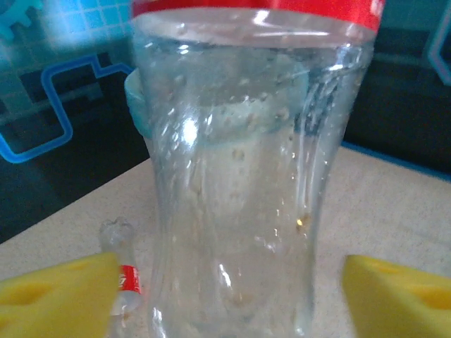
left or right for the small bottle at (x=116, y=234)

left

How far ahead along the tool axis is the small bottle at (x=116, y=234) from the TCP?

31.1 centimeters

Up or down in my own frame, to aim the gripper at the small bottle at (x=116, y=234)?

down

